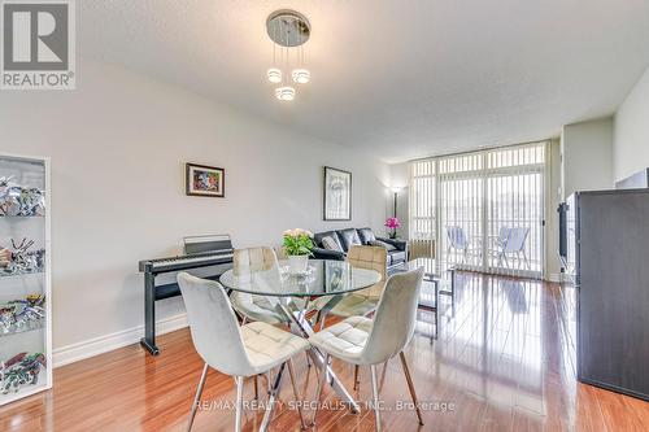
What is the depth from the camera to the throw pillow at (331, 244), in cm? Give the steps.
Edge pixels: (322, 237), (343, 251)
Real size across the line of sight ≈ 40.0 cm
Apparent size = √((343 - 322)² + (251 - 237)²) = 25 px
Focal length ≈ 280 px
Distance from the camera = focal length · real size / apparent size = 280 · 40.0 / 25 = 448.0 cm
